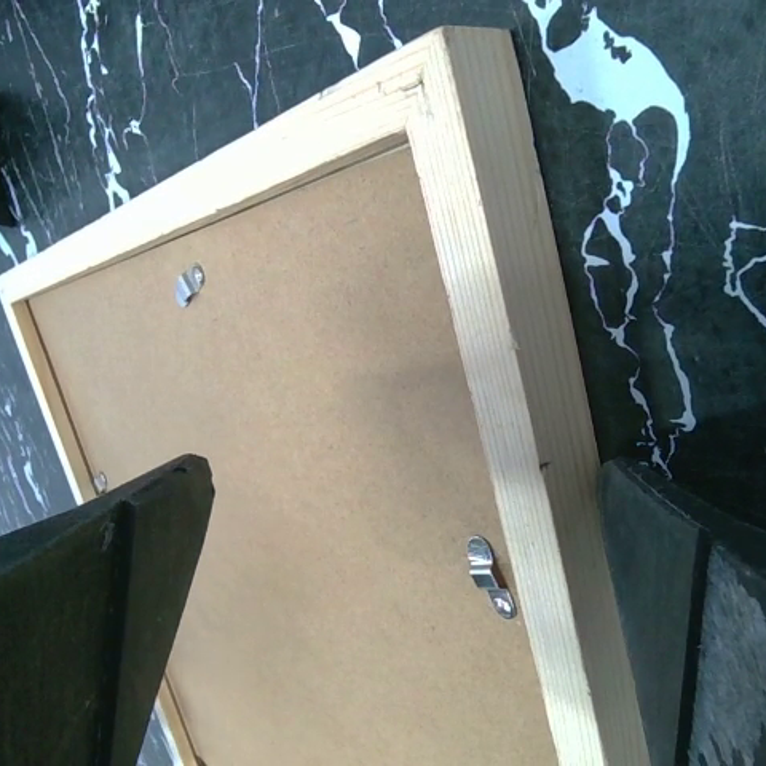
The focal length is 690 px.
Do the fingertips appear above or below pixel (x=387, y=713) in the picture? above
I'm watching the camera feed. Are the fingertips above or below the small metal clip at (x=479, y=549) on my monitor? above
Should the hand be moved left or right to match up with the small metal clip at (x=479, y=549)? right
